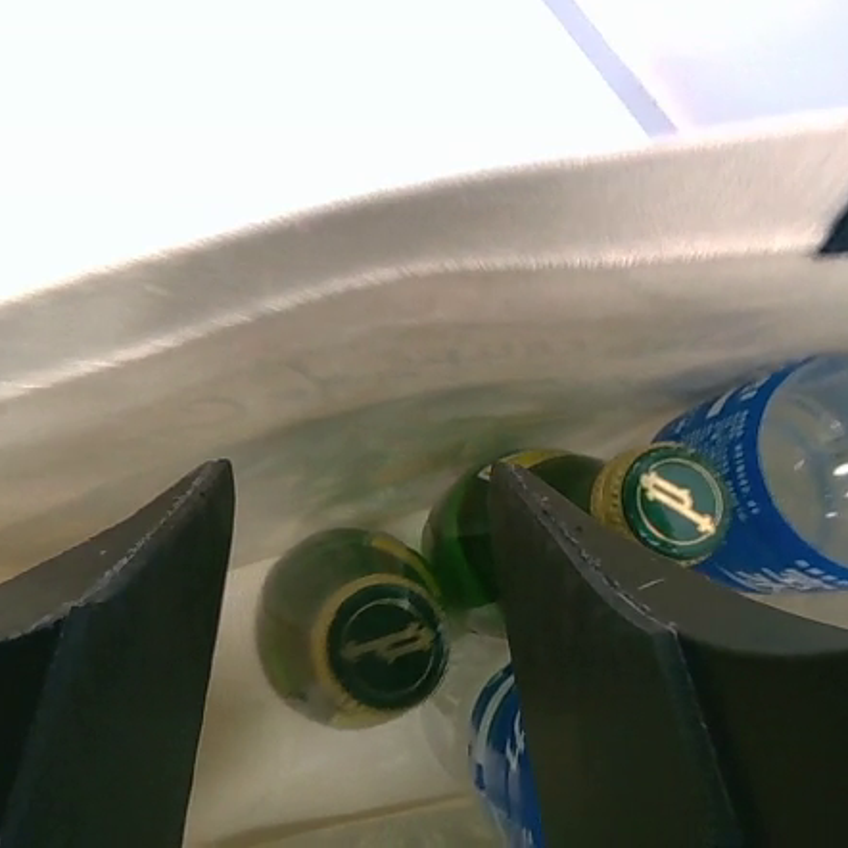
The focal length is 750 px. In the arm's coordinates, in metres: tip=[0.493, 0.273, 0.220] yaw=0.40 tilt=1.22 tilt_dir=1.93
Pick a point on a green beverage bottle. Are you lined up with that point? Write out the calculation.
Green beverage bottle: at (350, 626)
Spot straight below the gripper: (342, 513)
Error right in the image ≈ -0.001 m
Error up in the image ≈ -0.029 m
Image right, in the arm's axes = (cos(yaw), sin(yaw)) = (cos(0.40), sin(0.40)) = (0.921, 0.389)
Image up, in the arm's axes = (-sin(yaw), cos(yaw)) = (-0.389, 0.921)
Move = error right · image right + error up · image up = -0.001 · (0.921, 0.389) + (-0.029) · (-0.389, 0.921) = (0.010, -0.027) m
Goal = tip + move = (0.493, 0.273) + (0.010, -0.027) = (0.503, 0.246) m
Length of the move = √(0.010² + (-0.027)²) = 0.029 m
Lined up (within 0.02 m)? 0.029 ≥ 0.02, so no
